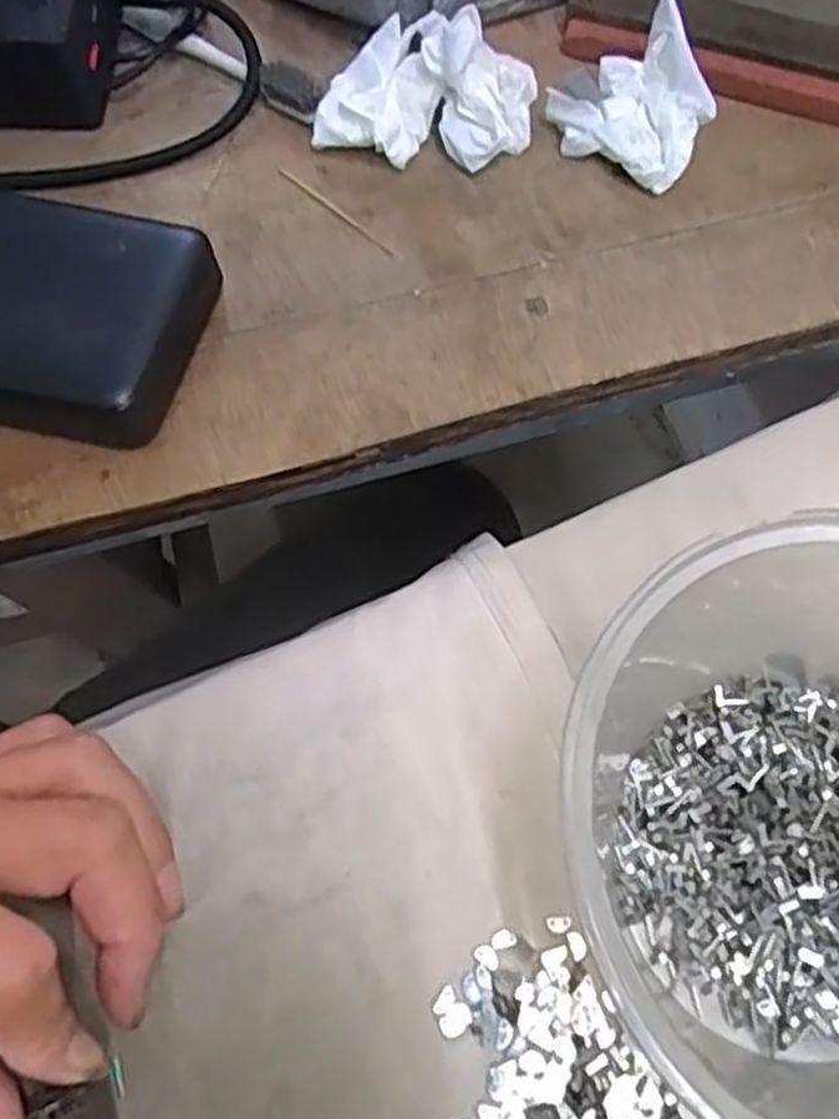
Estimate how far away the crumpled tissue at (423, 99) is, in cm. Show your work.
Edge pixels: (323, 96), (537, 95)
Actual size ≈ 7.8 cm
Size in pixels = sqrt((537 - 323)^2 + (96 - 95)^2) = 214 px
Focal length ≈ 910 px
Distance = focal length * actual size / size in pixels = 910 * 7.8 / 214 = 33.2 cm
